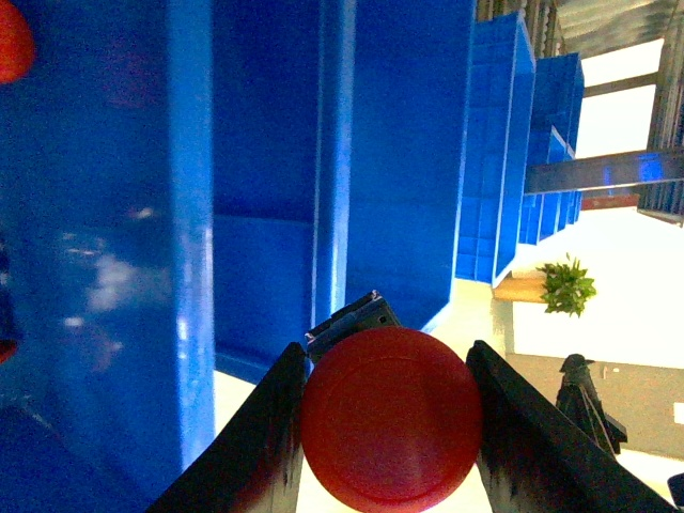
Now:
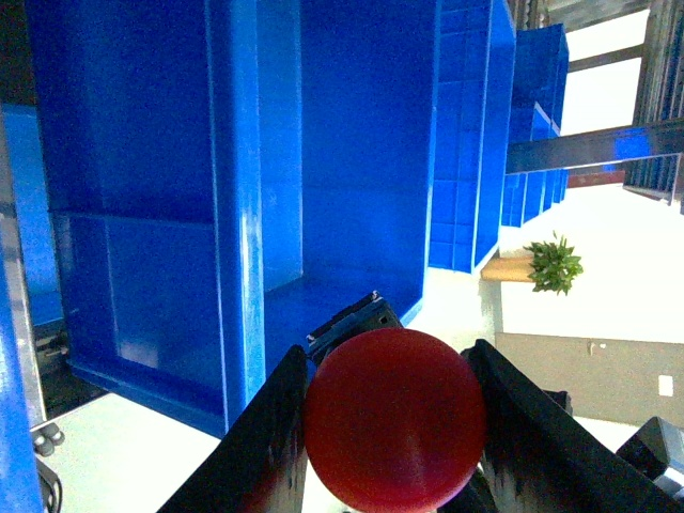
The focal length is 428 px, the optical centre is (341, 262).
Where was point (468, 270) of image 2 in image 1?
[489, 282]
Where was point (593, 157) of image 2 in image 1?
[607, 180]
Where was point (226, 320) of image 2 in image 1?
[316, 298]
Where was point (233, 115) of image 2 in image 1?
[334, 140]
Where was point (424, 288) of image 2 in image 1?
[451, 294]
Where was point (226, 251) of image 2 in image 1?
[320, 244]
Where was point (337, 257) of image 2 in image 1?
[371, 264]
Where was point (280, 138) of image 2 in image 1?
hidden
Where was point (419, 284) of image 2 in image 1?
[446, 291]
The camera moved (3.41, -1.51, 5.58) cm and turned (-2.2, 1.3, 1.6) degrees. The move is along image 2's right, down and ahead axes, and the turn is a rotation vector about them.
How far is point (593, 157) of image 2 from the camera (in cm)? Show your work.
Match in image 1: (607, 180)
Lens distortion: small
Without the rotation = (607, 180) rotated by (2.2, -1.3, -1.6) degrees = (593, 157)
Parallax in x = 593 - 593 = 0 px, too small to triangulate
Depth by eye ≈ 89.8 cm
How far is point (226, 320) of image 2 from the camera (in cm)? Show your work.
Match in image 1: (316, 298)
Lens distortion: small
Without the rotation = (316, 298) rotated by (2.2, -1.3, -1.6) degrees = (307, 282)
Parallax in x = 307 - 226 = 81 px
Pixels from centre = 307 - 341 = -34 px
Depth = (focal length * move right - pixels from centre * move ahead) / parallax = (428 * 3.41 - (-34) * 5.58) / 81 = (1459.48 - (-189.72)) / 81 = 1649.2 / 81 = 20.4 cm
